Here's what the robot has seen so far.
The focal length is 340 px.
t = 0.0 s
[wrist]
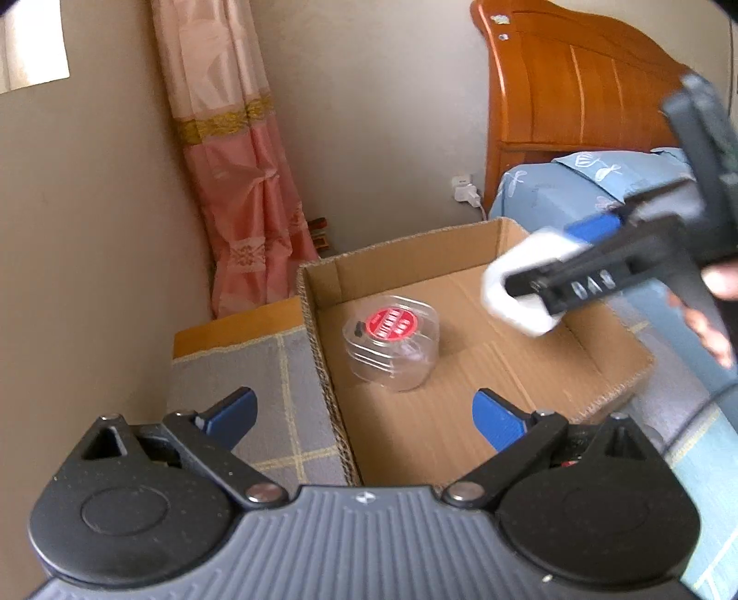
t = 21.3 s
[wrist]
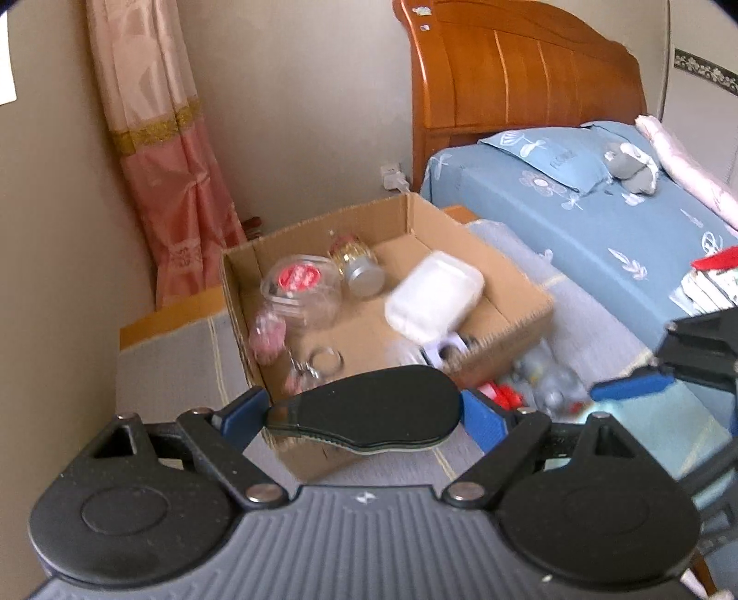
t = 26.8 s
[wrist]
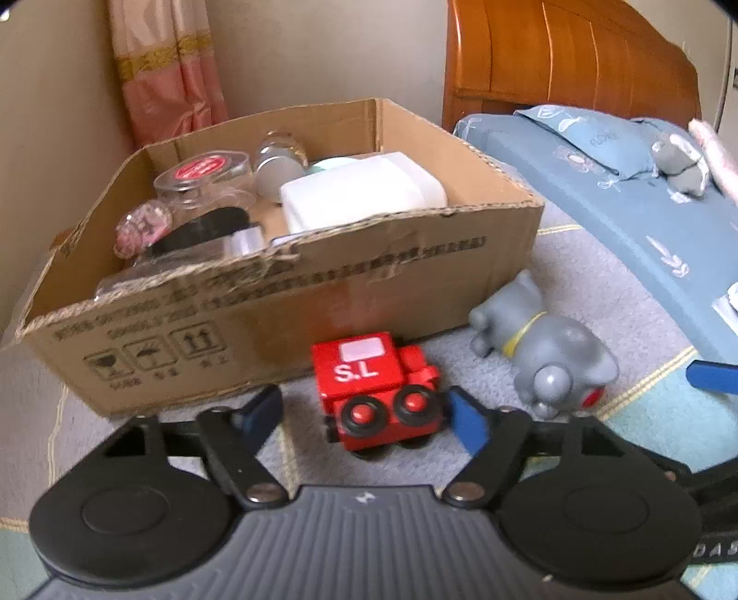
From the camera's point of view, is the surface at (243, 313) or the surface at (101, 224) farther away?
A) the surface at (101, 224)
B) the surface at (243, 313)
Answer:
A) the surface at (101, 224)
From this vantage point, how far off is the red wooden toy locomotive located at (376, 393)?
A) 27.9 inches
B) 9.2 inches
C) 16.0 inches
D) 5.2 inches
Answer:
D) 5.2 inches
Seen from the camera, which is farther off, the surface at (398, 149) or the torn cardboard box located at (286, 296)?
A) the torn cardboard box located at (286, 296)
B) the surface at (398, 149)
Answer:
B) the surface at (398, 149)
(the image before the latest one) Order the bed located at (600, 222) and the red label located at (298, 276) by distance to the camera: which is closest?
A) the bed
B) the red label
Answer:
B) the red label
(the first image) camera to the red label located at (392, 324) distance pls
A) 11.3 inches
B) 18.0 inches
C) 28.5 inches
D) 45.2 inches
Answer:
A) 11.3 inches
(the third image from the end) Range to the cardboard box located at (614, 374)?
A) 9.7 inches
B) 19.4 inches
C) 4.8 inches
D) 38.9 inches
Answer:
A) 9.7 inches
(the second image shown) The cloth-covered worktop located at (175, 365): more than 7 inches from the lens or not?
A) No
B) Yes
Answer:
B) Yes
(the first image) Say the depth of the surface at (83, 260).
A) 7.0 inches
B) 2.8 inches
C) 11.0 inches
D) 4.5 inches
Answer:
C) 11.0 inches
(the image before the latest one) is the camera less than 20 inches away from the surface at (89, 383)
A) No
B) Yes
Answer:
B) Yes
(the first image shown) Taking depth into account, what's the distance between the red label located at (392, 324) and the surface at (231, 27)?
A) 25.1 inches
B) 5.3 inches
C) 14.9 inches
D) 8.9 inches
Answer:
A) 25.1 inches
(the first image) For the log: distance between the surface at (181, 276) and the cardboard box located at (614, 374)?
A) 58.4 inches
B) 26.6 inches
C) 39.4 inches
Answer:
B) 26.6 inches
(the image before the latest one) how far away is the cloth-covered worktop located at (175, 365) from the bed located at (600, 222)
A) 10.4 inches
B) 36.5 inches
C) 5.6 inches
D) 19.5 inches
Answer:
B) 36.5 inches
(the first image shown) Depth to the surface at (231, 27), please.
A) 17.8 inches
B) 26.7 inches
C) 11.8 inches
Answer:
A) 17.8 inches
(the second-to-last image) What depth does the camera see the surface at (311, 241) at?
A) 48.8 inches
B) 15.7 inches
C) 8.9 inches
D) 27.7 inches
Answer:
B) 15.7 inches
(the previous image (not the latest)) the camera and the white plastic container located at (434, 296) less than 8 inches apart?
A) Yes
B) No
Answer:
B) No
